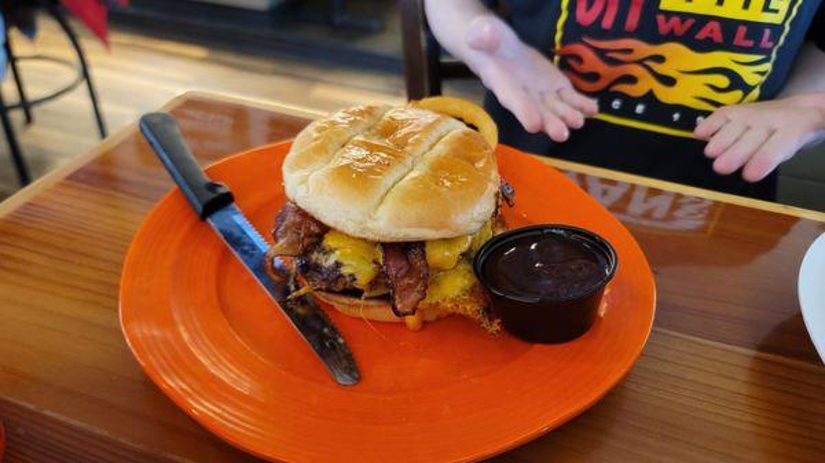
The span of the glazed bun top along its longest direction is 0.111 metres.
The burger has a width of 0.128 metres.
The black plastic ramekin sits 0.486 metres from the camera.
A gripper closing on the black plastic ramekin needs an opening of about 0.062 metres.
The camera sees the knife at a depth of 0.566 metres.
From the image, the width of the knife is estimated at 0.018 metres.
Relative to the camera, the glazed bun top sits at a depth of 0.524 metres.
